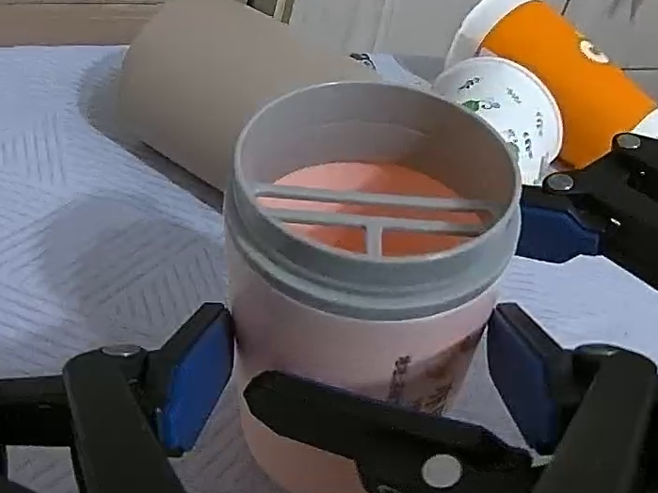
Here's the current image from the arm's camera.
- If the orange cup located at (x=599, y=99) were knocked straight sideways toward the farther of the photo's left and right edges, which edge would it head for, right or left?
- left
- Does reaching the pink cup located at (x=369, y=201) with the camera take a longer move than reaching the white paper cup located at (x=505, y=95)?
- no
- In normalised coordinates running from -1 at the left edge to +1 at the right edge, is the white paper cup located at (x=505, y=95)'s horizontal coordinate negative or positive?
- positive
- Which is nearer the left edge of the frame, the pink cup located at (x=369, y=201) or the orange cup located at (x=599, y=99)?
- the pink cup
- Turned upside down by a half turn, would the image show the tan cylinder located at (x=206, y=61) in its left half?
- no
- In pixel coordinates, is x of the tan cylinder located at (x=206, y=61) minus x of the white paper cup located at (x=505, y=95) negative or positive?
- negative
